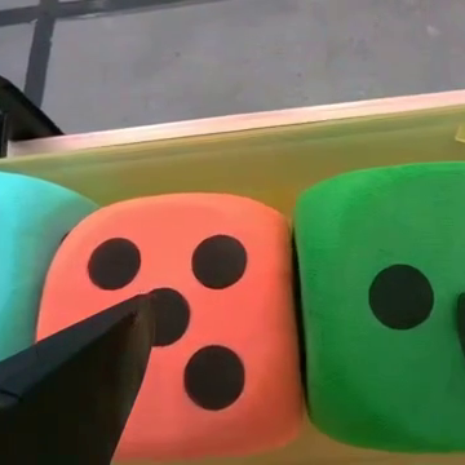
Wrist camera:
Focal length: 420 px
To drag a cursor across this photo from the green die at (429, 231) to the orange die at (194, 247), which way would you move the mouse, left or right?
left
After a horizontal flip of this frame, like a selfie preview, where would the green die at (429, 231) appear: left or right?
left
